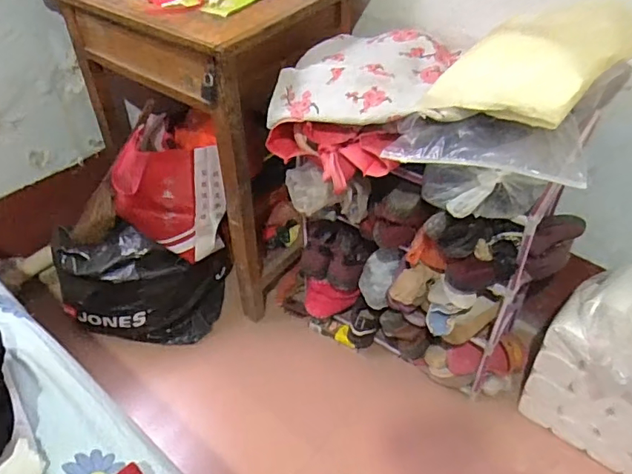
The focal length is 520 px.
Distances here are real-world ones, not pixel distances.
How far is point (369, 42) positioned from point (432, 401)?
793 mm

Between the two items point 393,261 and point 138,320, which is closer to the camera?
point 393,261

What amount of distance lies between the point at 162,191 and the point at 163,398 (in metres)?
0.50

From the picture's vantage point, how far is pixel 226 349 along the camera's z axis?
52.84 inches

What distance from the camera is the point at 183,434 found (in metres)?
1.18

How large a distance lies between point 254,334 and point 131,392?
0.33 meters

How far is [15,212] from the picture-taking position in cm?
139.6

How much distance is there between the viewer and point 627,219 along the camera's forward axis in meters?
1.09

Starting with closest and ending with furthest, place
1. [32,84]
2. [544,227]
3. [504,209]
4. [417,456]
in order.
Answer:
[504,209], [544,227], [417,456], [32,84]

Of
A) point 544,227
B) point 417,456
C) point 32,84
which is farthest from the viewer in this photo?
point 32,84

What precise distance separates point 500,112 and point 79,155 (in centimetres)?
119.5

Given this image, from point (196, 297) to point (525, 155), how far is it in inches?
36.27

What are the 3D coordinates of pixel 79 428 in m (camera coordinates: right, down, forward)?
(-0.304, 0.246, 0.666)

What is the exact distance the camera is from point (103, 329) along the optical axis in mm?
1335

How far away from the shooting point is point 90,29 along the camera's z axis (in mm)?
1149

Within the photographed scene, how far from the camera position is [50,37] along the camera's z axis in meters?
1.26

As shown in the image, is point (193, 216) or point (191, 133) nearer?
point (193, 216)

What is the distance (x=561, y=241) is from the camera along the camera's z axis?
0.99 meters

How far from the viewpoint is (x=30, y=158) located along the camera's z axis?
4.471 feet

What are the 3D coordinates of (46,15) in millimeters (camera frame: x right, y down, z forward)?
(-637, -523, 1227)

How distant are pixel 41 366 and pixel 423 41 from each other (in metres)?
0.82

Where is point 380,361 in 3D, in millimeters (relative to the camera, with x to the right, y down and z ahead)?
(161, 308, 1290)

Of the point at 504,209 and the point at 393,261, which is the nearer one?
the point at 504,209
